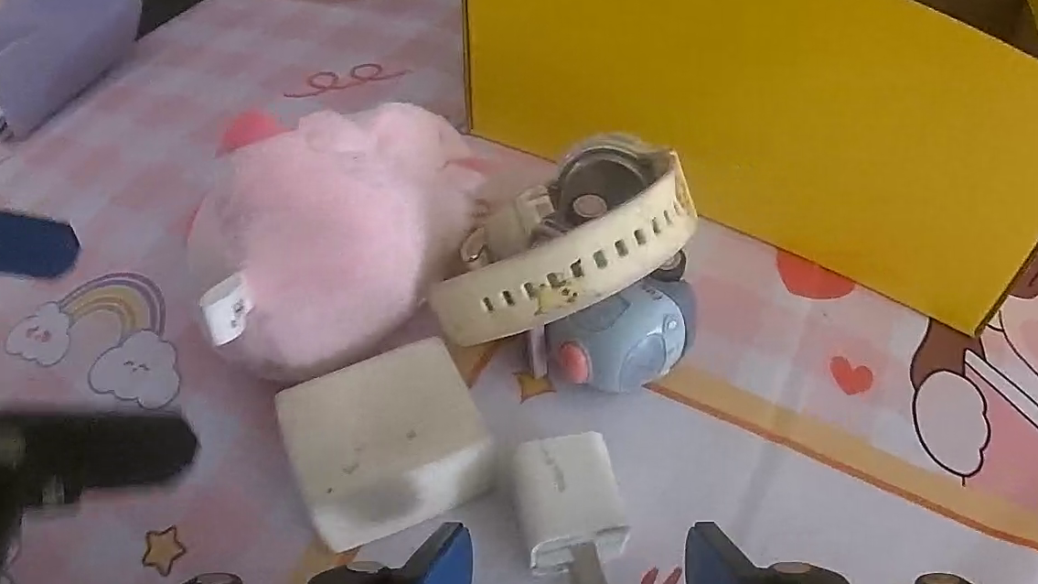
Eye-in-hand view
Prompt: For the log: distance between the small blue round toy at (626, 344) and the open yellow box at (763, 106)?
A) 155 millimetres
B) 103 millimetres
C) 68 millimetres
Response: B

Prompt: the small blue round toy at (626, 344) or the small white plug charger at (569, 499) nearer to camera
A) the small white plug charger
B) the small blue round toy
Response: A

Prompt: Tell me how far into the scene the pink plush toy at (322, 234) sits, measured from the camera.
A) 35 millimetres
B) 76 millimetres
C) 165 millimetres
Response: C

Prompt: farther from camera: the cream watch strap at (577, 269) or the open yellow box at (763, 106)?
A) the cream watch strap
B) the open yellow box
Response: B

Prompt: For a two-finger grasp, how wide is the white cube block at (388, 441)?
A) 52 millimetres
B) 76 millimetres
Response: A

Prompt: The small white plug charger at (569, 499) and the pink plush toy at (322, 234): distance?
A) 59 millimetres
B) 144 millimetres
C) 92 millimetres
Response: C

